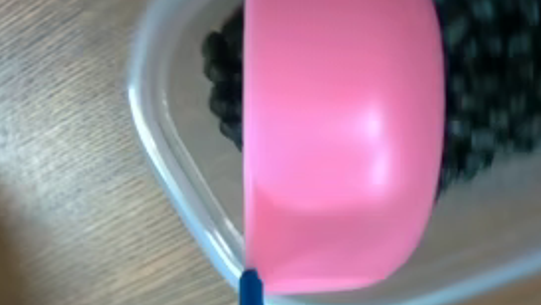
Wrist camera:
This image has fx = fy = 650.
estimated depth of the spot at pixel (456, 113): 0.212 m
the spot at pixel (337, 54) distance from viewpoint: 0.114 m
distance from camera to the spot at pixel (230, 260): 0.192 m
the spot at pixel (129, 36)-the spot at pixel (514, 74) closer to camera: the spot at pixel (514, 74)
